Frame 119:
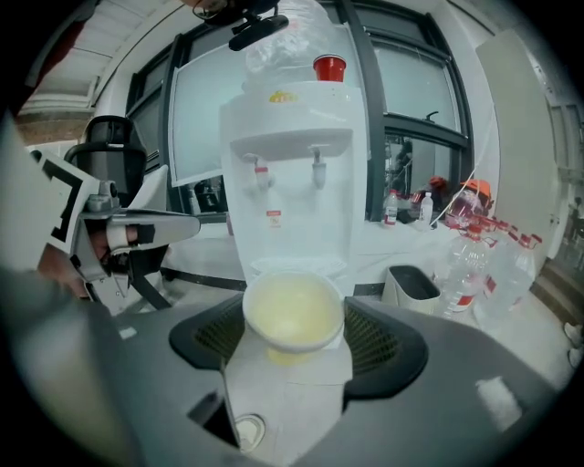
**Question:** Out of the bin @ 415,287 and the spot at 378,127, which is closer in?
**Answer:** The bin @ 415,287.

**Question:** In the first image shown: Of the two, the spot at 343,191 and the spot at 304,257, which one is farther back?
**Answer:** The spot at 304,257.

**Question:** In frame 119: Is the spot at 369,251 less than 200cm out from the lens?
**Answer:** Yep.

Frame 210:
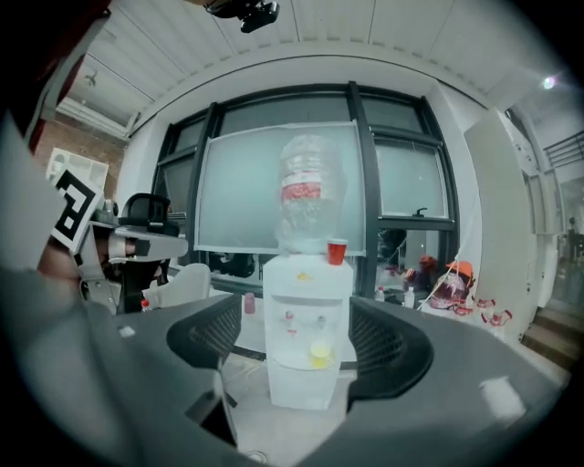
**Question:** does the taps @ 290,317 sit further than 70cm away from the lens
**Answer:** Nope.

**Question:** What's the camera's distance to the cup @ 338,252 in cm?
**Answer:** 43.1cm.

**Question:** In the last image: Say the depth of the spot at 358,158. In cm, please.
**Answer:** 107.7cm.

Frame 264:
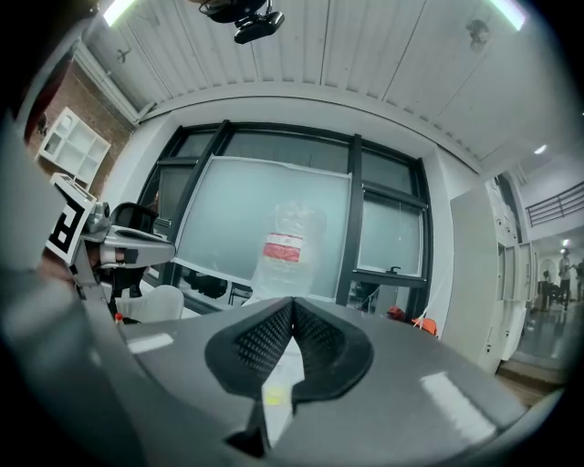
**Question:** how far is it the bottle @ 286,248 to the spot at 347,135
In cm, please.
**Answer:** 163.0cm.

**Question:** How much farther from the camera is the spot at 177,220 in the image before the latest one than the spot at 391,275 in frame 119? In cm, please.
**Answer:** 69.7cm.

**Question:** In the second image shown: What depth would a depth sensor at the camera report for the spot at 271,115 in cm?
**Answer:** 128.8cm.

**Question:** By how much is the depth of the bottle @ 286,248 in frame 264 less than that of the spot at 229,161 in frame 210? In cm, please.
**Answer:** 73.3cm.

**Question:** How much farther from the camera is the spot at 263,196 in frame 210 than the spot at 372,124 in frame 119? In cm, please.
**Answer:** 53.7cm.

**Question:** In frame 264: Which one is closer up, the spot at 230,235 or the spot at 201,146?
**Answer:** The spot at 230,235.

